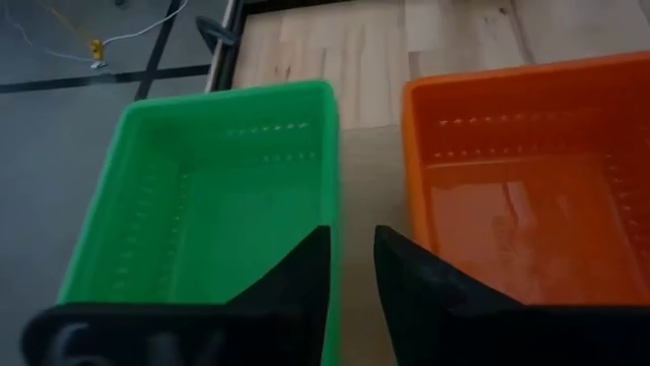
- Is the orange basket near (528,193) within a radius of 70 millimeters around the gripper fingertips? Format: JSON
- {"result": false}
